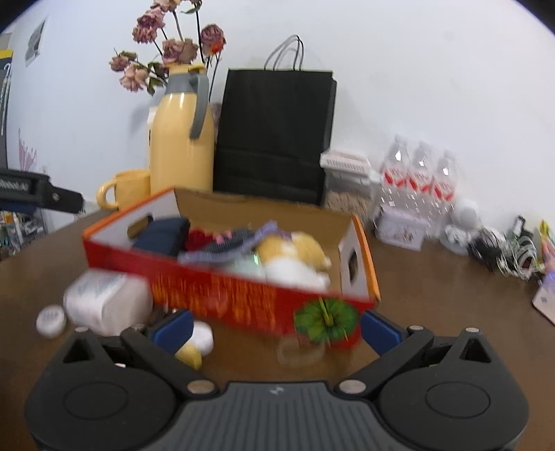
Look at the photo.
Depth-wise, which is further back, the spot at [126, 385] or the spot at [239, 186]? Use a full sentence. Between the spot at [126, 385] and the spot at [239, 186], the greater distance from the camera belongs to the spot at [239, 186].
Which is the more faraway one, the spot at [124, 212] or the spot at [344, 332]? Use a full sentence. Comparing how far the spot at [124, 212] and the spot at [344, 332] are from the camera, the farther is the spot at [124, 212].
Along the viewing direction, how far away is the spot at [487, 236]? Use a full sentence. The spot at [487, 236] sits 478 mm from the camera.
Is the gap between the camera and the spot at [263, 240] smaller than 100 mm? no
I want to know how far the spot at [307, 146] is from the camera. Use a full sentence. As far as I can tell, the spot at [307, 146] is 501 mm from the camera.
